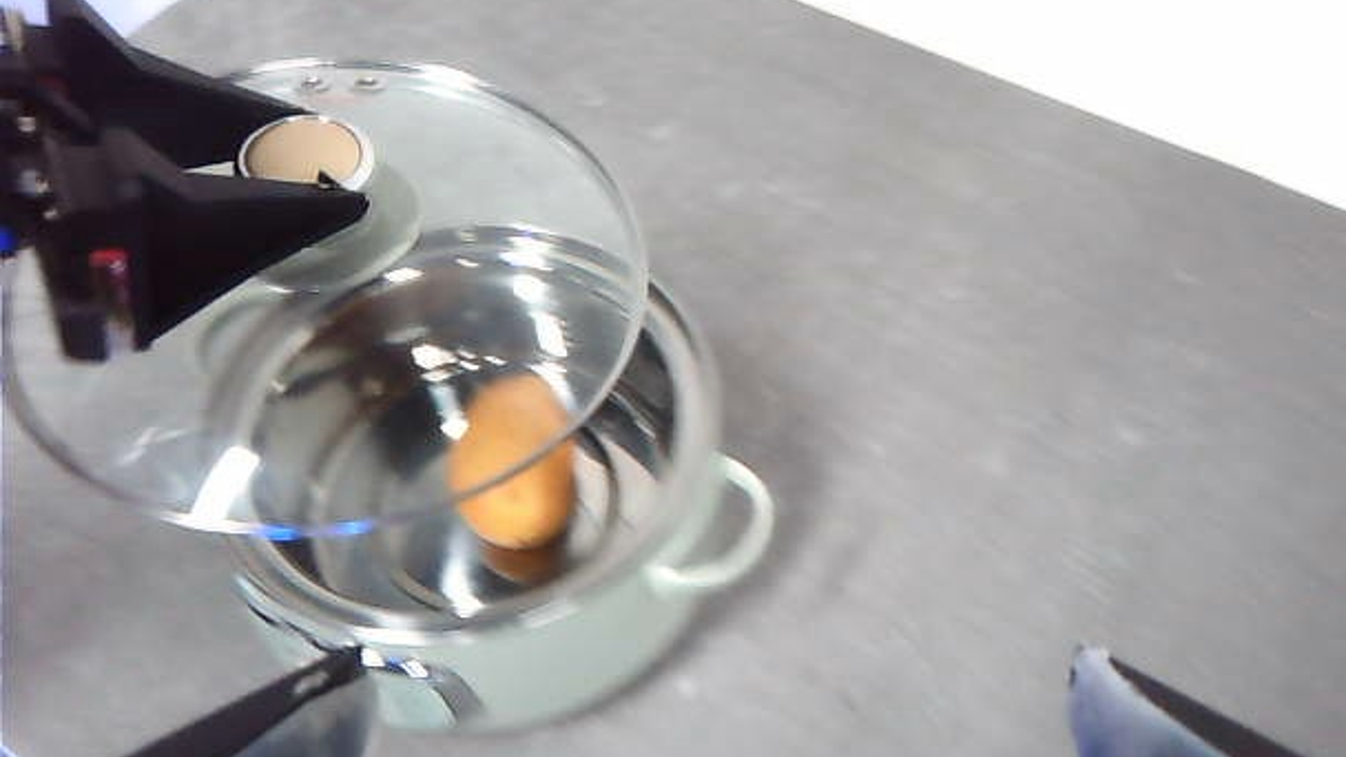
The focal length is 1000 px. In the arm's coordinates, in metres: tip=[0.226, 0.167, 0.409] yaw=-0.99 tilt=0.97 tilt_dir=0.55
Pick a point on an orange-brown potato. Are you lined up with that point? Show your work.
Orange-brown potato: pixel (514, 412)
Spot straight below the gripper: below the picture
Error right in the picture ≈ -0.091 m
Error up in the picture ≈ 0.256 m
Picture right, in the arm's axes = (cos(yaw), sin(yaw)) = (cos(-0.99), sin(-0.99)) = (0.549, -0.836)
Picture up, in the arm's axes = (-sin(yaw), cos(yaw)) = (0.836, 0.549)
Move = error right * picture right + error up * picture up = -0.091 * (0.549, -0.836) + 0.256 * (0.836, 0.549) = (0.164, 0.217) m
New position = tip + move = (0.226, 0.167) + (0.164, 0.217) = (0.390, 0.384) m
Distance to move = sqrt(0.164^2 + 0.217^2) = 0.272 m
Lined up (within 0.02 m)? 0.272 >= 0.02, so no
